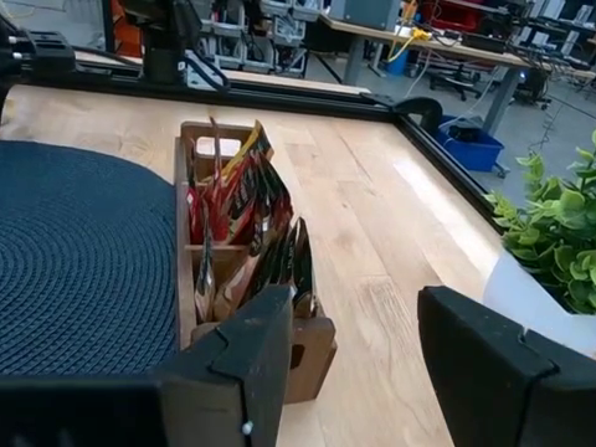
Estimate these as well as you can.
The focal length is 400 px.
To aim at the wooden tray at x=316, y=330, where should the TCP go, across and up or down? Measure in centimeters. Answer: Left by 1 centimeter, down by 6 centimeters
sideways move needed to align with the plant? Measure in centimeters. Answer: Right by 14 centimeters
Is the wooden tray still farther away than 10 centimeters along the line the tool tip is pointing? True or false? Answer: False
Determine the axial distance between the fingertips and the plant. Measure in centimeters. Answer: 11 centimeters
